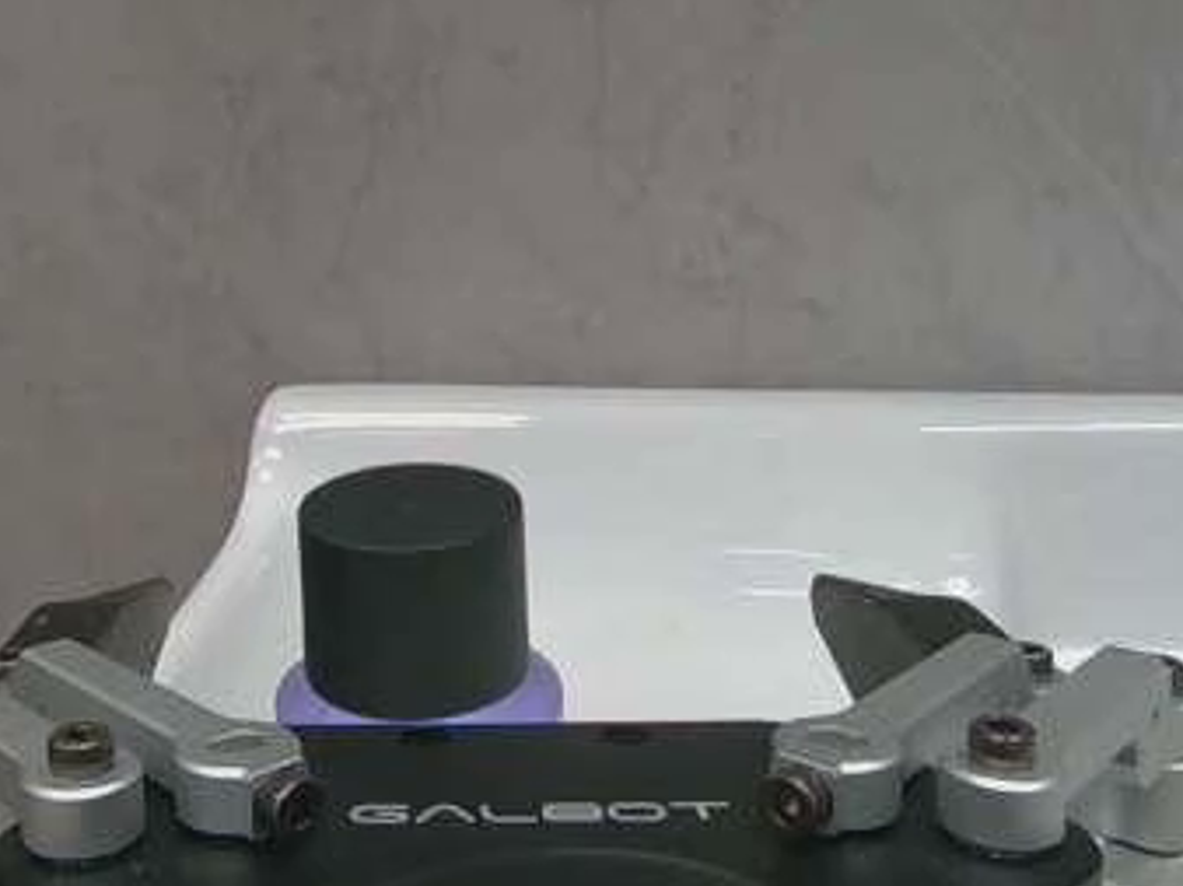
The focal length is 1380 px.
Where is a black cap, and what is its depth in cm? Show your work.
Position in the image: (411, 548)
Edges: (301, 597), (521, 588)
Span in pixels = sqrt((521 - 301)^2 + (597 - 588)^2) = 220 px
True span ≈ 3.1 cm
Depth = focal length * true span / span in pixels = 1380 * 3.1 / 220 = 19.4 cm
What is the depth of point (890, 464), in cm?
38.5
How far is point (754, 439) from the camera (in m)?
0.396
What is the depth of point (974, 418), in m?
0.385
